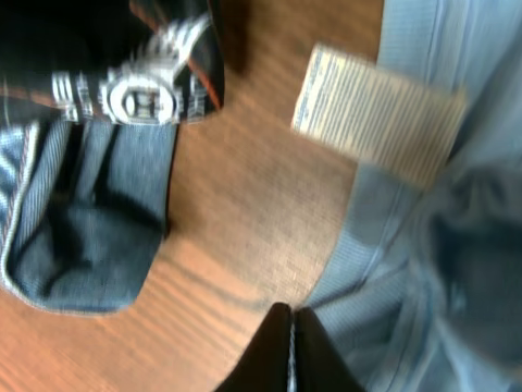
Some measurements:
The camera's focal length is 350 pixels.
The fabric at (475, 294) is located 58 mm from the end effector's fingertips.
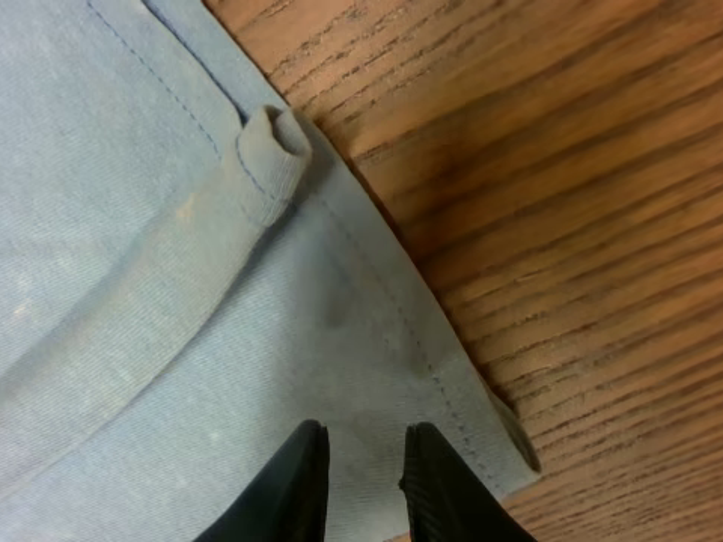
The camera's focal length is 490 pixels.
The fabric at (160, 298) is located 62 mm from the end effector's fingertips.
